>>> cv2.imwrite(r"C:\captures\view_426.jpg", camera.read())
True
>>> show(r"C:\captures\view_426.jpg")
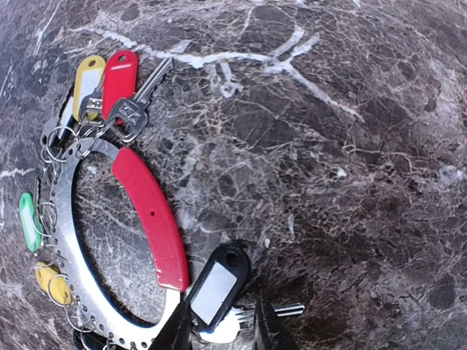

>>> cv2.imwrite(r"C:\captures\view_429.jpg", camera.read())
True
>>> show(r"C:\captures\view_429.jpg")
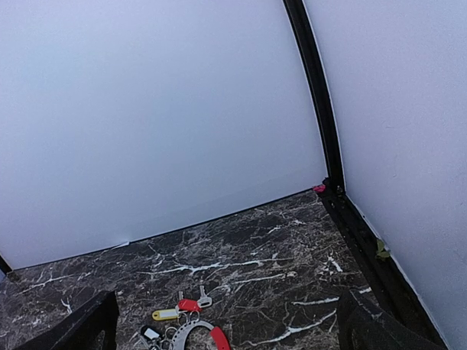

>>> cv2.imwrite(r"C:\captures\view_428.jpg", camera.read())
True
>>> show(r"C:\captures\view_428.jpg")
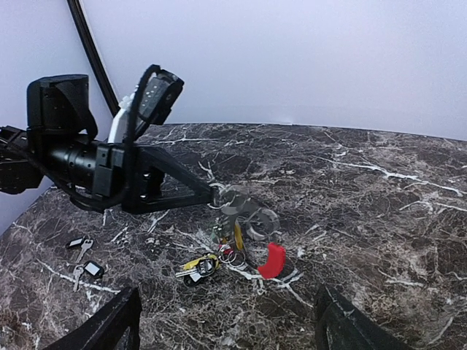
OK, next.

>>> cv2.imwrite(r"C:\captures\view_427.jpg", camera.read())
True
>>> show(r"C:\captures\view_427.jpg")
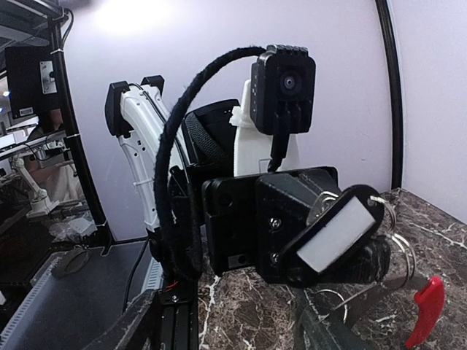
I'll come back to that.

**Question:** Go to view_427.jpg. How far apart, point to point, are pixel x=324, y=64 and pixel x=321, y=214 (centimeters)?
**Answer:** About 68.1 centimeters.

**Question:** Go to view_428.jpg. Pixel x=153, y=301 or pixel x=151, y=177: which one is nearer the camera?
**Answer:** Pixel x=151, y=177.

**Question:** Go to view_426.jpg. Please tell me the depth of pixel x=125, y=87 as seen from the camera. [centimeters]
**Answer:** About 14.2 centimeters.

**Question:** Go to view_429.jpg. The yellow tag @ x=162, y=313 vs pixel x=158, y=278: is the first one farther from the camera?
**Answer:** No.

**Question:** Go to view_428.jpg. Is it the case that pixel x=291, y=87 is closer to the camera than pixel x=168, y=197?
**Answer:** No.

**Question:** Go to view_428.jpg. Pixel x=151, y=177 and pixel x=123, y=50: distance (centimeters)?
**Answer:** About 63.5 centimeters.

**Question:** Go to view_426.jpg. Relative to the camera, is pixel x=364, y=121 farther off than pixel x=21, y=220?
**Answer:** No.

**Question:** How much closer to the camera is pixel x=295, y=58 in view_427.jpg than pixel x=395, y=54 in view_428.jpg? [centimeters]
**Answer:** 24.1 centimeters.

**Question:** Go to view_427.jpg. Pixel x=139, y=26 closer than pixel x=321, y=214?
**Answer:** No.

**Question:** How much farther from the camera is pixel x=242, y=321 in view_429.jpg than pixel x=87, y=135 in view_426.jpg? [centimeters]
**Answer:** 19.3 centimeters.

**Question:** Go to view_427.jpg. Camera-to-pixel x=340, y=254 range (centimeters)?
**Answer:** About 9.4 centimeters.

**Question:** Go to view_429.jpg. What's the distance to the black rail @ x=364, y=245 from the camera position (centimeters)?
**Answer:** About 40.6 centimeters.

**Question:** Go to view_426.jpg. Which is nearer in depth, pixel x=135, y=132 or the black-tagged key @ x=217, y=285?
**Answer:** The black-tagged key @ x=217, y=285.

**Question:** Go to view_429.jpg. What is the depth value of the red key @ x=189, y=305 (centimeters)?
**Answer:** About 39.4 centimeters.

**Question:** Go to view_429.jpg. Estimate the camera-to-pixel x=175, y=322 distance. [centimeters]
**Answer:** About 37.3 centimeters.

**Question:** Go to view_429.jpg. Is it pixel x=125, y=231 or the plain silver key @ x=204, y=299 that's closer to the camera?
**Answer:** The plain silver key @ x=204, y=299.

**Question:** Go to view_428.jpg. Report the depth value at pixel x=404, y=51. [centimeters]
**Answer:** About 35.6 centimeters.

